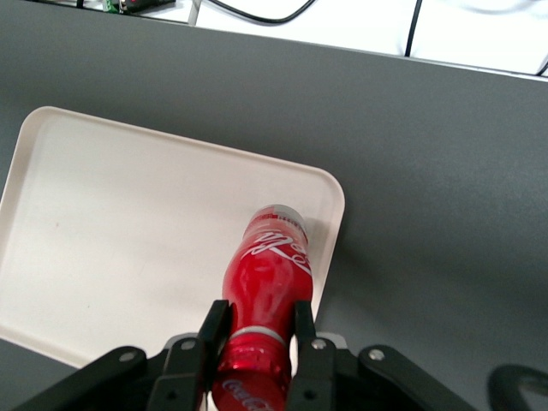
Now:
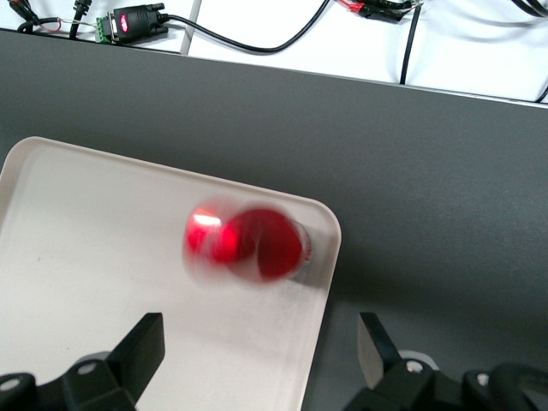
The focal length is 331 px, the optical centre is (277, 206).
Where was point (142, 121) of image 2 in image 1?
[152, 91]
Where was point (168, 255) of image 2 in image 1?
[180, 221]
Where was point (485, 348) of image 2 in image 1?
[474, 306]
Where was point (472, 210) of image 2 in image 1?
[469, 179]
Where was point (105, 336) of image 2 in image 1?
[123, 295]
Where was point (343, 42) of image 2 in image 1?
[350, 13]
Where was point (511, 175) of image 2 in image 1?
[508, 146]
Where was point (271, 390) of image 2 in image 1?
hidden
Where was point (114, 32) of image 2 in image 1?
[121, 1]
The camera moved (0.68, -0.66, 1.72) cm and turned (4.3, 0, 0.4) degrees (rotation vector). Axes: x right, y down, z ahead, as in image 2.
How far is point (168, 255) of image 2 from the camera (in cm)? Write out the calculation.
Match in image 1: (180, 221)
Lens distortion: small
Corrected for the turn = (180, 221) rotated by (-4.3, 0, -0.4) degrees = (180, 247)
Shift in x = 180 - 168 = 12 px
Pixels from centre = 180 - 277 = -97 px
Depth = (focal length · move right - pixels from centre · move ahead) / shift = (331 · 0.68 - (-97) · 1.72) / 12 = (225.08 - (-166.84)) / 12 = 391.92 / 12 = 32.7 cm
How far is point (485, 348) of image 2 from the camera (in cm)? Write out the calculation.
Match in image 1: (474, 306)
Lens distortion: small
Corrected for the turn = (474, 306) rotated by (-4.3, 0, -0.4) degrees = (480, 332)
Shift in y = 332 - 348 = -16 px
Pixels from centre = 332 - 206 = 126 px
Depth = (focal length · move down - pixels from centre · move ahead) / shift = (331 · (-0.66) - 126 · 1.72) / (-16) = (-218.46 - 216.72) / (-16) = -435.18 / (-16) = 27.2 cm
